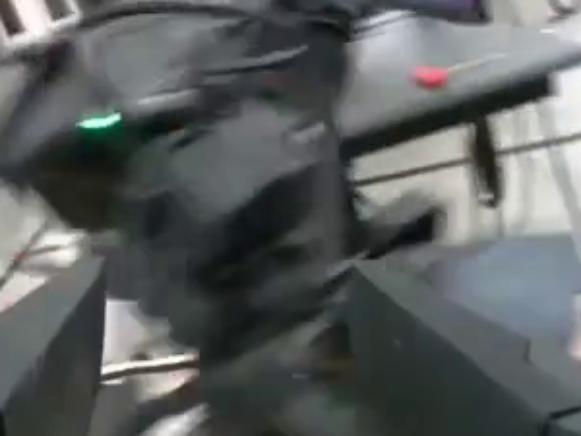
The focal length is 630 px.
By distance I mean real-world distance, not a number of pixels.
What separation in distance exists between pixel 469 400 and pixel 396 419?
0.066ft

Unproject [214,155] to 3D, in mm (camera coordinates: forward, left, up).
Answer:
(235, 29, 23)

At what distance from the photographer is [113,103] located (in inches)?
9.59

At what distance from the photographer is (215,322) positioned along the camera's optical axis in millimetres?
236

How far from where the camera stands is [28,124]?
235mm

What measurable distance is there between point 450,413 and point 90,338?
48mm

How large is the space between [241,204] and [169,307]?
2.01 inches

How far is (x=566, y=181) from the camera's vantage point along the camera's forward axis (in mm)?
2630

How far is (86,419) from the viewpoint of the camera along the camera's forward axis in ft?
0.295

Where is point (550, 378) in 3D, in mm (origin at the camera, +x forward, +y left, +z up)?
(73, -26, -17)

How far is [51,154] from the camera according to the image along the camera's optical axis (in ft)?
0.777

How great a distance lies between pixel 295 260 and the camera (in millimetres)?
248

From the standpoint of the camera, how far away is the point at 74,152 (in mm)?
241

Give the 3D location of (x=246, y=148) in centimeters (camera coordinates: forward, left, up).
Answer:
(24.2, 1.7, 2.7)

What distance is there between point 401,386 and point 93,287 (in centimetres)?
4.5

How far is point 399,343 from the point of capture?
0.092 metres
